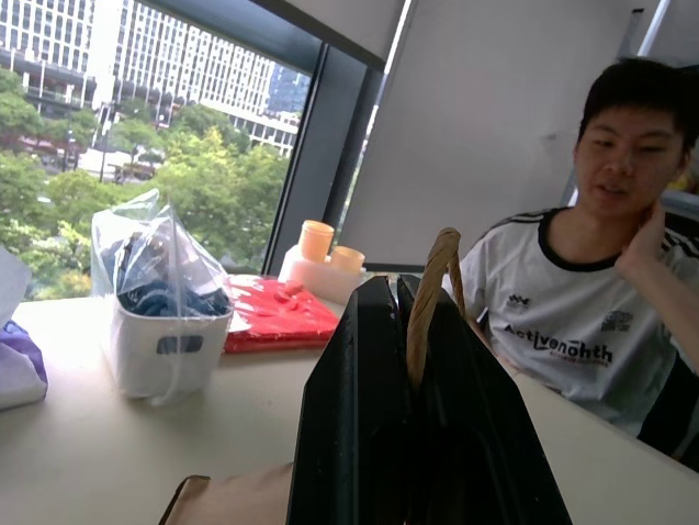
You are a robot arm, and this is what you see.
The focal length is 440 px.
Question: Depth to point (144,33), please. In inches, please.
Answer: 33.7 in

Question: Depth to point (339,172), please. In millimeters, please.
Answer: 1084 mm

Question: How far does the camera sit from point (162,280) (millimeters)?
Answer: 391 mm

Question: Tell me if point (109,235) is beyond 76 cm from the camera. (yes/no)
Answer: no

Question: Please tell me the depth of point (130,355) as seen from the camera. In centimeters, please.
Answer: 36.7 cm

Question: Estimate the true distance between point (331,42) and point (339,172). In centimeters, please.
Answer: 29.8 cm

